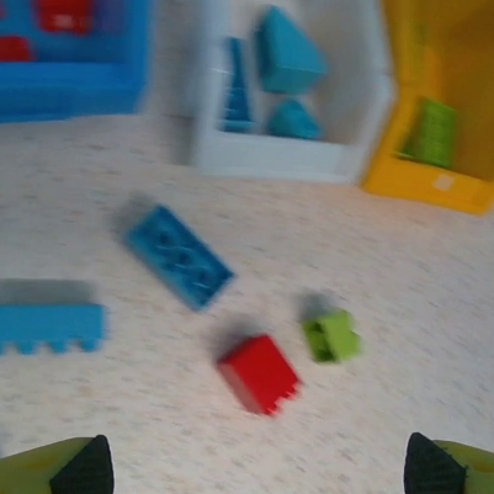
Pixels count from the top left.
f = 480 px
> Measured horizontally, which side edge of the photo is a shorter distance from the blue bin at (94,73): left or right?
Left
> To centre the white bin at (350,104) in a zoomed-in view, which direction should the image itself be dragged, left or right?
Left
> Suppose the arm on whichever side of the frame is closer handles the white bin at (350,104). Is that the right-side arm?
Yes
